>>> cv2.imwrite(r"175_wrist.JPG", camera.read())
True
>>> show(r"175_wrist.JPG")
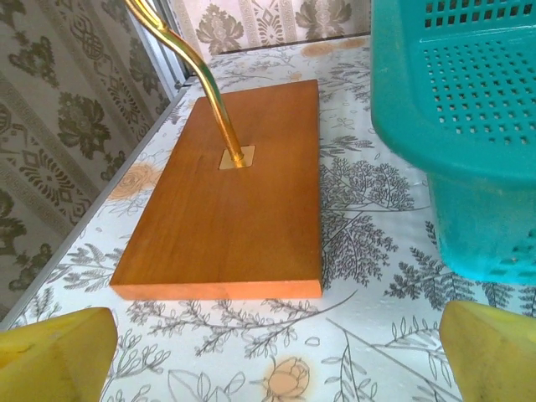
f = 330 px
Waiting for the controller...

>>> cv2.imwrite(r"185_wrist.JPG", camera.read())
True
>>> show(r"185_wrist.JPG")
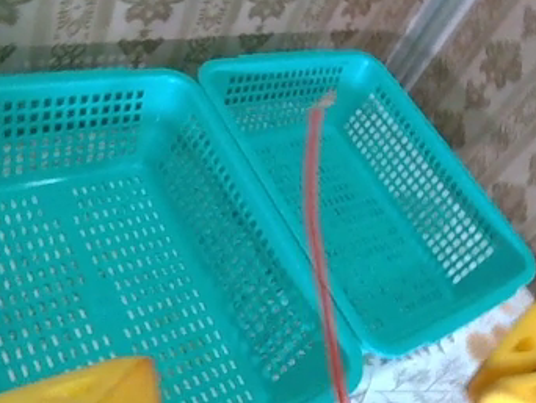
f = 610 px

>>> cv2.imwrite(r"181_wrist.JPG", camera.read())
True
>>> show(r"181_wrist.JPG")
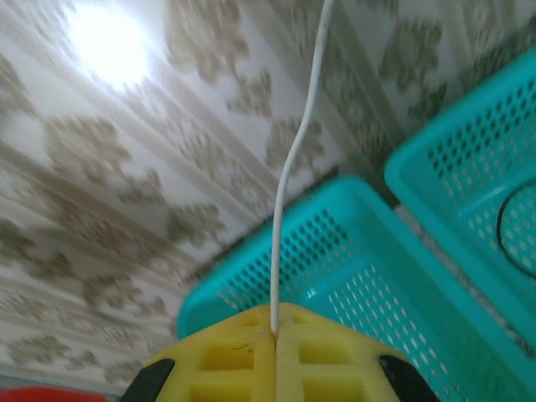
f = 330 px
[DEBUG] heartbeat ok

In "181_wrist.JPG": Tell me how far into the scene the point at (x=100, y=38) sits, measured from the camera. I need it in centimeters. 23.7
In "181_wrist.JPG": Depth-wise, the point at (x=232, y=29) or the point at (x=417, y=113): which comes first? point at (x=232, y=29)
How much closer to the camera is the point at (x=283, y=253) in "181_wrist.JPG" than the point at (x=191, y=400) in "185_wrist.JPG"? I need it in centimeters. 15.4
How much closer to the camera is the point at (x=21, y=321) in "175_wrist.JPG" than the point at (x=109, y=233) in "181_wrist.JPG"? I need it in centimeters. 14.2
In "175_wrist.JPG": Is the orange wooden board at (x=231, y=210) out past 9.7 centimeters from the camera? Yep
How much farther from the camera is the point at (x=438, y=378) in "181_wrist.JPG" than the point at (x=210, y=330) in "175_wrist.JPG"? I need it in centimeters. 11.8
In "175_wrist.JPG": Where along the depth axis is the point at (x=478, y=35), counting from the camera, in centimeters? 32.1
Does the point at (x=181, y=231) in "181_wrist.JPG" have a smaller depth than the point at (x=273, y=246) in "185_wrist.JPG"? Yep
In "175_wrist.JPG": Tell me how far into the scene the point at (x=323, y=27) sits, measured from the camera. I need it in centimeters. 41.3
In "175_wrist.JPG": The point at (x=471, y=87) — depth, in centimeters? 26.4
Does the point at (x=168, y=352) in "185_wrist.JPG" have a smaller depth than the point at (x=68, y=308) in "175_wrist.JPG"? Nope
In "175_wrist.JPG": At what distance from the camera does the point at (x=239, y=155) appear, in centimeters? 23.7
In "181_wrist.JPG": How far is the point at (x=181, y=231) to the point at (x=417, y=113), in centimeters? 29.2
